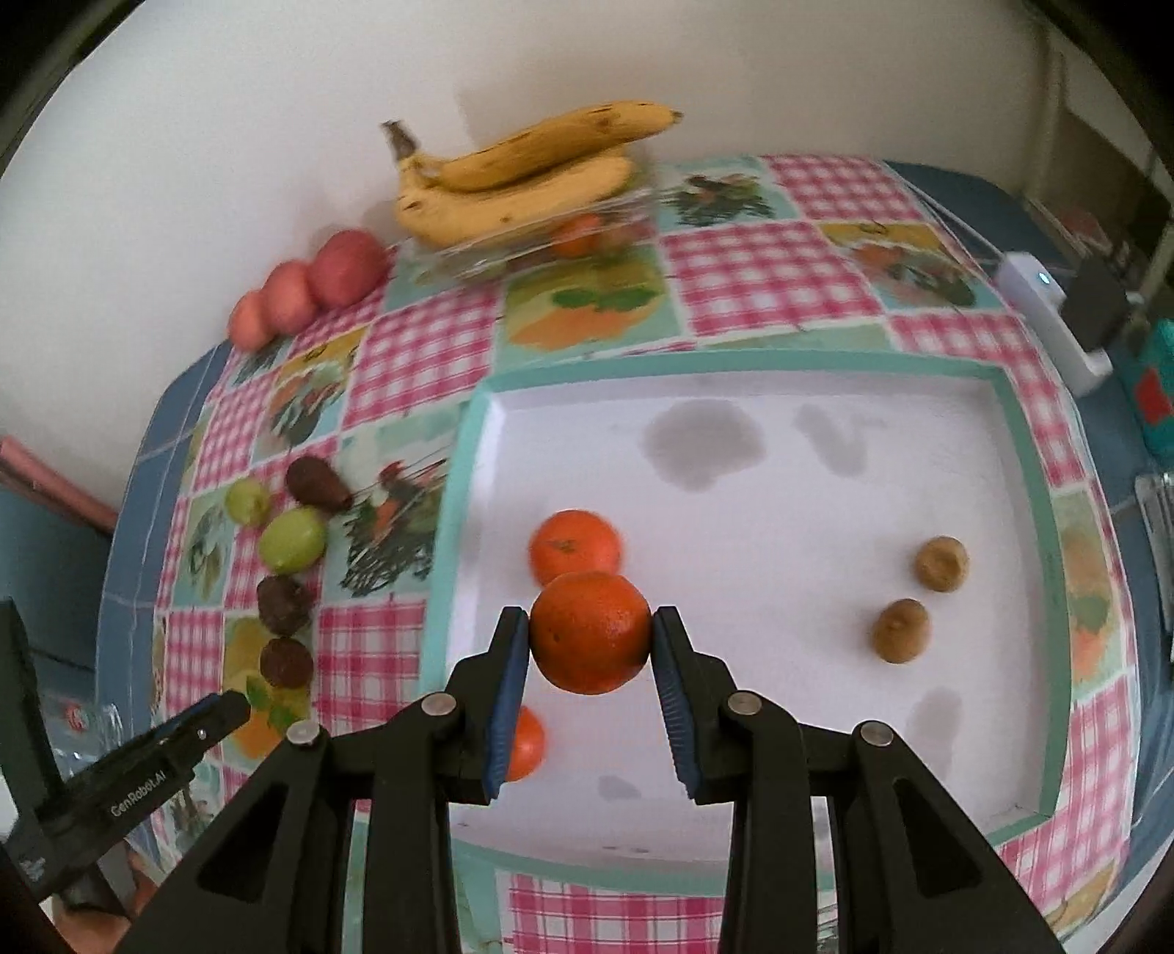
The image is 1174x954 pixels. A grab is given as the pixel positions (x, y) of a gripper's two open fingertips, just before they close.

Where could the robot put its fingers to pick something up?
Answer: [[260, 573], [326, 617]]

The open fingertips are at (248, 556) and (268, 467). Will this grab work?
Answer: Yes

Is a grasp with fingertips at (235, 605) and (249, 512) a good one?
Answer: No

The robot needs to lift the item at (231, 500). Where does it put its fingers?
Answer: [[244, 542], [271, 474]]

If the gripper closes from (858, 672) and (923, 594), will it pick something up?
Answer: Yes

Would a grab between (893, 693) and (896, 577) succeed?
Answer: Yes

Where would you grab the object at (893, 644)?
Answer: [[883, 580], [900, 689]]

